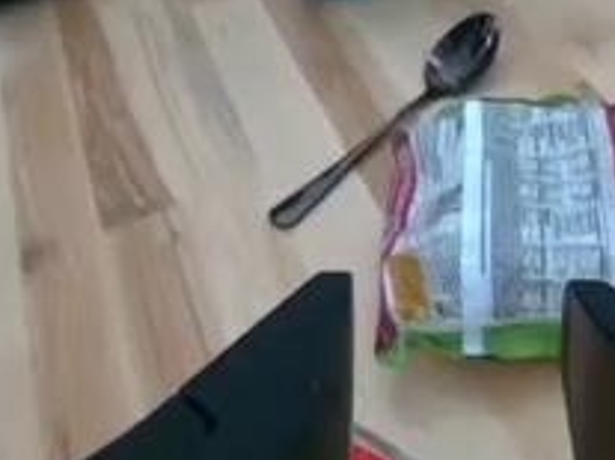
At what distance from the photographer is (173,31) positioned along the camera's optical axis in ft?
2.056

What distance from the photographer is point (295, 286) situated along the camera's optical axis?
44.9 cm

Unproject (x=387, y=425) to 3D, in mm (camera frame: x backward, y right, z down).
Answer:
(-386, 32, 76)

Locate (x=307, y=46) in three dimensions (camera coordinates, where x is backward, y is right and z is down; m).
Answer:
(-0.579, 0.001, -0.112)

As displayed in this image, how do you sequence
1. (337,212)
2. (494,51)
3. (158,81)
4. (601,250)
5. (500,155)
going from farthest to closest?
1. (158,81)
2. (494,51)
3. (337,212)
4. (500,155)
5. (601,250)

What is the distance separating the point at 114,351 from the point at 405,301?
0.468 ft

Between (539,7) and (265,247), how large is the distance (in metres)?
0.227

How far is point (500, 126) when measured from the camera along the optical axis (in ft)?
1.393

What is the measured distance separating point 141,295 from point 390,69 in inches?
7.57

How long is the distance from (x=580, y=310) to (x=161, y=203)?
428mm

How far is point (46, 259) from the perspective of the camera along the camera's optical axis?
0.500m

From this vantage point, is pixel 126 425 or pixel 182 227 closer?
pixel 126 425

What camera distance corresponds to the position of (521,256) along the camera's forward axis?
1.210ft

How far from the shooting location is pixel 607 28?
1.728 feet

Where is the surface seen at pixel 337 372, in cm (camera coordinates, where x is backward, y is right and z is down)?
(-9.0, 0.3, 1.3)

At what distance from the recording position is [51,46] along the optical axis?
0.649m

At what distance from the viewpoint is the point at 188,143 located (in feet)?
1.772

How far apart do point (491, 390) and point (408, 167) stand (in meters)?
0.121

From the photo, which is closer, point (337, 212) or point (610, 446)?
point (610, 446)

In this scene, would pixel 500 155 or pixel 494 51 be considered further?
pixel 494 51

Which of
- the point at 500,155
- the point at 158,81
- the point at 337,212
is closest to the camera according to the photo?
the point at 500,155

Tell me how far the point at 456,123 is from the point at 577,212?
3.55 inches

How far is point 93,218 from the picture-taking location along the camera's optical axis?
51.4cm
